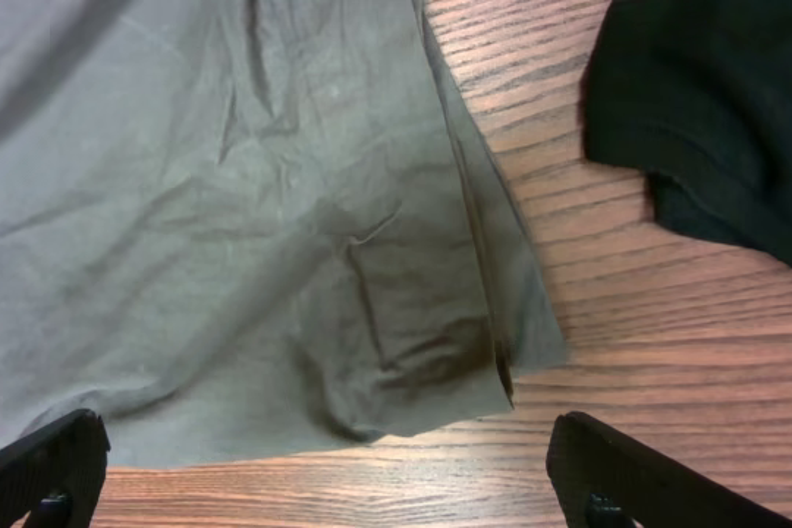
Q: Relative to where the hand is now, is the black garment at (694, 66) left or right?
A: right
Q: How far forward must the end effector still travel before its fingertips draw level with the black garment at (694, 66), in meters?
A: 0.101
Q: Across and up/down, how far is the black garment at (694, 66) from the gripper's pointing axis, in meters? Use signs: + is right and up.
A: 0.123, 0.065
